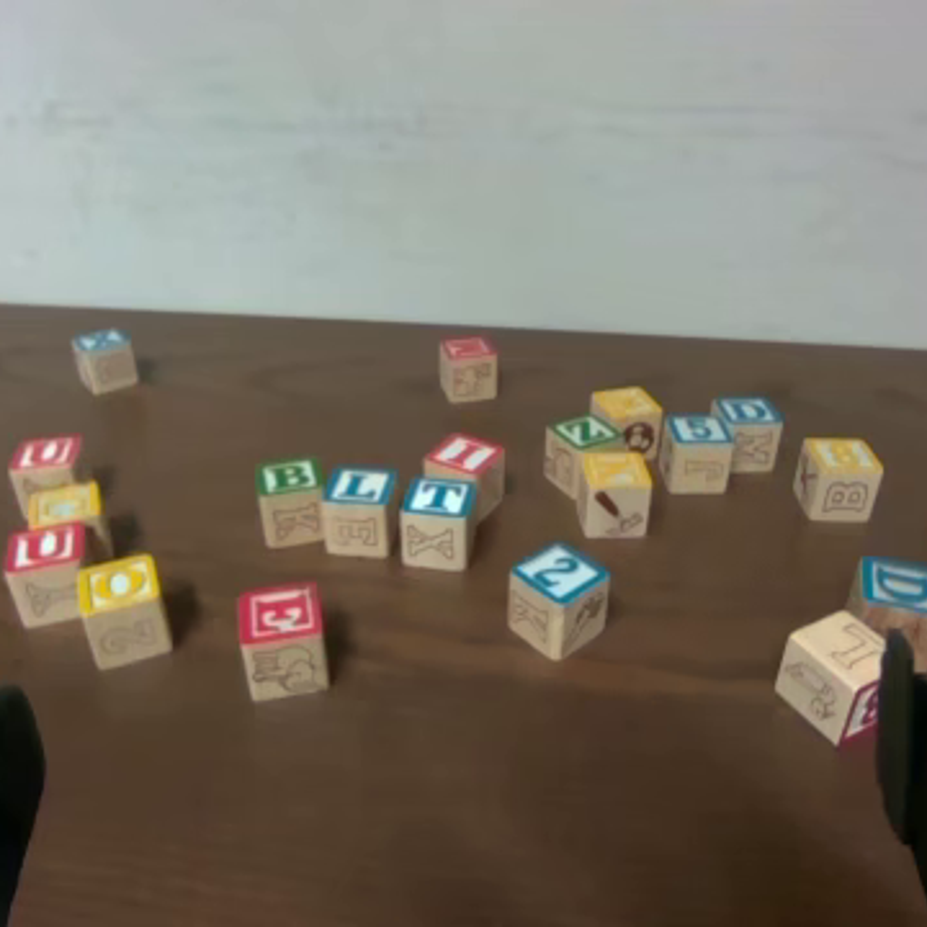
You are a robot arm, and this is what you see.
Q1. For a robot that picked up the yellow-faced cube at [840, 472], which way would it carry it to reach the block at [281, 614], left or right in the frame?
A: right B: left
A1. B: left

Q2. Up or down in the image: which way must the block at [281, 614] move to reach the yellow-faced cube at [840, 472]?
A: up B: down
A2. A: up

